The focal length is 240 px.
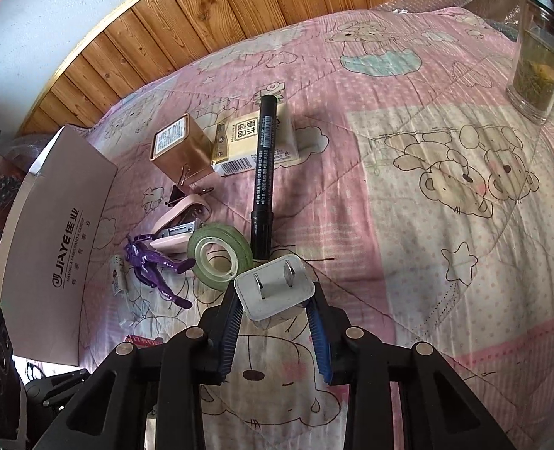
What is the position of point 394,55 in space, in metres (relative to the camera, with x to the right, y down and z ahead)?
(0.156, -0.224, 0.226)

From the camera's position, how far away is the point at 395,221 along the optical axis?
14.7 cm

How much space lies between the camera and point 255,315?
98 millimetres

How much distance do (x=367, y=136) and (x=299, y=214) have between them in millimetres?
93

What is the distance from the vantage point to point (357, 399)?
4.9 centimetres

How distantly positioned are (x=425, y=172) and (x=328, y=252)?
0.10 meters

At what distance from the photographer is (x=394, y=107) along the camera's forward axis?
0.619ft

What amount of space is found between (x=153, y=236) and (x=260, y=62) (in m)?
0.30

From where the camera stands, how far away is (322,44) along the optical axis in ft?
0.93

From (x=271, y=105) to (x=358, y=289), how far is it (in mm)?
154

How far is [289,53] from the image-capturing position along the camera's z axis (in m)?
0.29

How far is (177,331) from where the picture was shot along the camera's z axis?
16.5cm

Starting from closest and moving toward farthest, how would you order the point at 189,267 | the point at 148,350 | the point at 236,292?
the point at 148,350
the point at 236,292
the point at 189,267

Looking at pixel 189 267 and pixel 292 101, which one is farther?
pixel 292 101

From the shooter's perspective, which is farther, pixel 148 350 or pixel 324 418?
pixel 324 418

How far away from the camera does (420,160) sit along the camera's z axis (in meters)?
0.16

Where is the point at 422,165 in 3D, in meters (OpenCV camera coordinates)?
(0.113, -0.047, 0.156)

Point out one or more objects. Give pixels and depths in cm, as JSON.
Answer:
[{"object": "white plug adapter", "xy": [274, 289], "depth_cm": 10.3}, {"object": "binder clip", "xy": [181, 192], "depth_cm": 19.4}]
